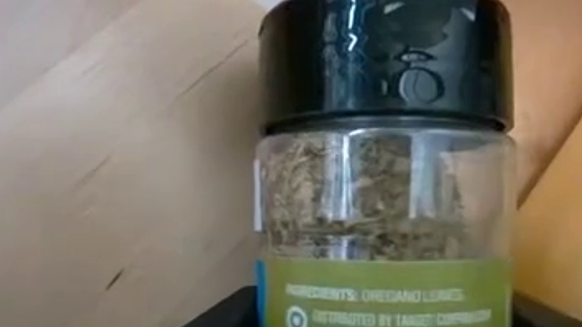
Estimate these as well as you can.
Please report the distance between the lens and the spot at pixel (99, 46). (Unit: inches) Around 3.9 in
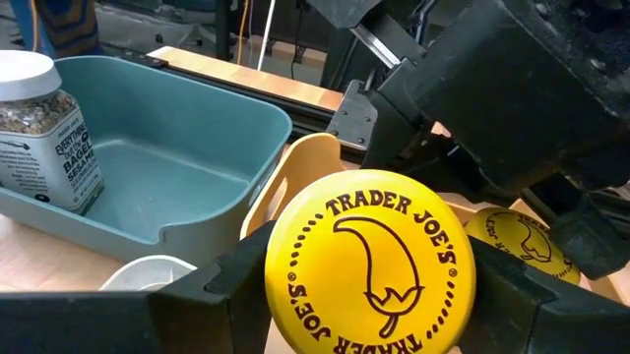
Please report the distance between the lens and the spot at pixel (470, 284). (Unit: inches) Around 2.7 in
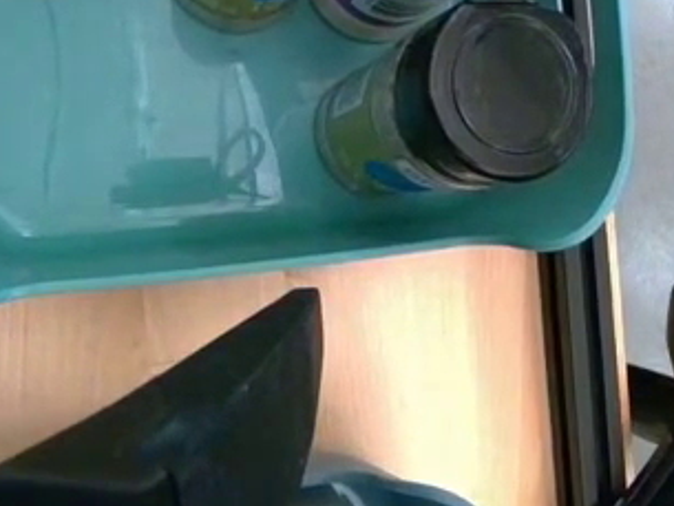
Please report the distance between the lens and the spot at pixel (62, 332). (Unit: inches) Around 9.6 in
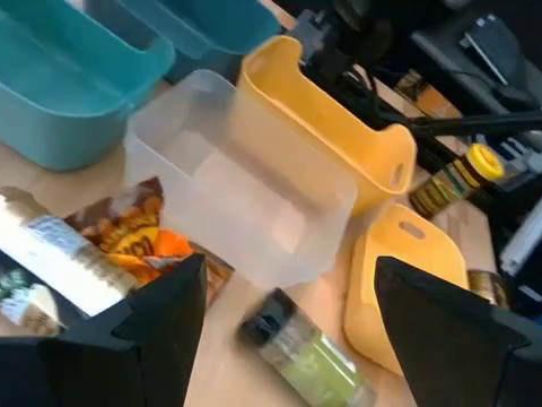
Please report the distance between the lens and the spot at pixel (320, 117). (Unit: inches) Around 19.2 in
